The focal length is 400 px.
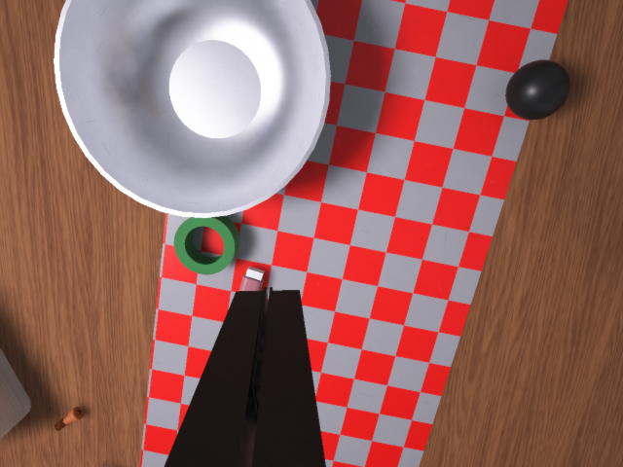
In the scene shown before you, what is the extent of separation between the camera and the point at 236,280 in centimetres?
34.6

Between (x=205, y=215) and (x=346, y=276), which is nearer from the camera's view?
(x=205, y=215)

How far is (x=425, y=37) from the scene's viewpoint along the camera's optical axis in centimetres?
29.3

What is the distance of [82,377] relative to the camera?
379mm

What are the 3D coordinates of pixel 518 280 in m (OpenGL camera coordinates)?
(0.175, -0.040, -0.337)

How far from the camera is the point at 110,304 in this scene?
0.36 m

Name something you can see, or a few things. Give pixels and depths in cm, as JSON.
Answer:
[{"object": "bowl", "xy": [194, 96], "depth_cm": 30.6}, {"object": "plug", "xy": [252, 279], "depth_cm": 33.2}, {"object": "bolt", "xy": [70, 418], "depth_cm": 37.6}, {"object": "ball", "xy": [537, 89], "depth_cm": 26.3}]

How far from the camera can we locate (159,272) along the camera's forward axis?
35.0 cm

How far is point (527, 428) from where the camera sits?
372 millimetres

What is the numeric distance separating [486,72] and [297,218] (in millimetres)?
181

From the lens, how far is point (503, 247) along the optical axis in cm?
33.1

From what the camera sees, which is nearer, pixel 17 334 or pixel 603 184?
pixel 603 184

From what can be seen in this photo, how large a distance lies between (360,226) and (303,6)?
0.17m

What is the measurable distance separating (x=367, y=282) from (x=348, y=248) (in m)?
0.04

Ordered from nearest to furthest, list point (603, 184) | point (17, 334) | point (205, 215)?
point (205, 215), point (603, 184), point (17, 334)

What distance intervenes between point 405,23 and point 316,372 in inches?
11.70

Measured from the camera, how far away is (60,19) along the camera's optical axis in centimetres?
24.6

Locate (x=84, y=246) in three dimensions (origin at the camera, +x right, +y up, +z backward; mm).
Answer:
(-198, -11, -347)
